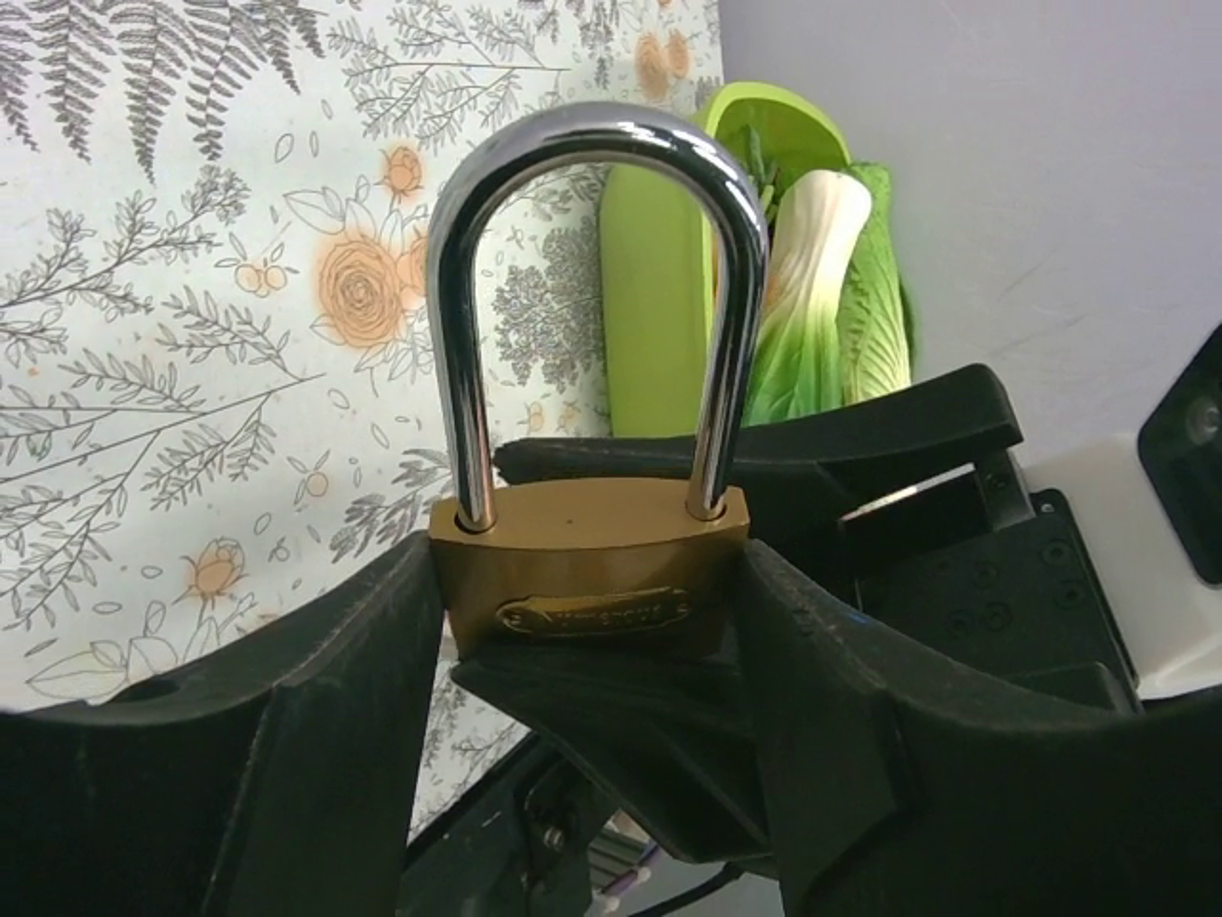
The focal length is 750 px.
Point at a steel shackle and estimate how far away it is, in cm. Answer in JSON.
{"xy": [587, 132], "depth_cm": 8.6}
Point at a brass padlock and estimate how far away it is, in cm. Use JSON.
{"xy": [608, 558], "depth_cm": 12.7}
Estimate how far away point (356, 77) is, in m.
0.28
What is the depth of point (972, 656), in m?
0.16
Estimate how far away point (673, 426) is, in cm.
39.8
